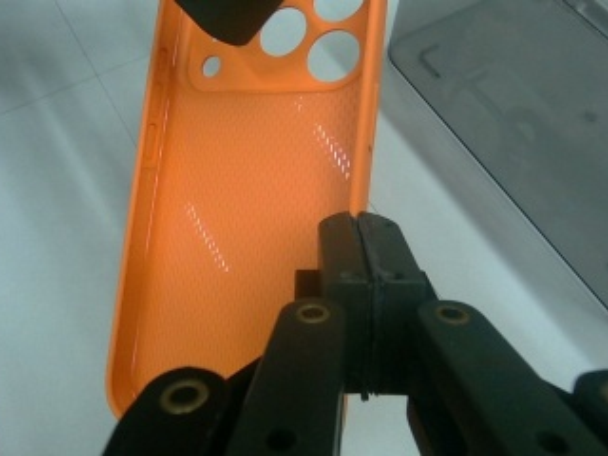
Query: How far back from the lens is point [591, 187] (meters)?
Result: The depth is 0.229 m.
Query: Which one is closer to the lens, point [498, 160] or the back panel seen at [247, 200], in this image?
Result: The back panel seen at [247, 200], by the look of it.
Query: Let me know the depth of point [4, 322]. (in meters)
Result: About 0.197 m.
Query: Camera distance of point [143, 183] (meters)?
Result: 0.126 m.
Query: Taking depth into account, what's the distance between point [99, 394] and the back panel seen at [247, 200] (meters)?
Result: I get 0.131 m.
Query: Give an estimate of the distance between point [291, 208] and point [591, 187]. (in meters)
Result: About 0.205 m apart.
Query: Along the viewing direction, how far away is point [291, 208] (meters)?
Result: Approximately 0.111 m.
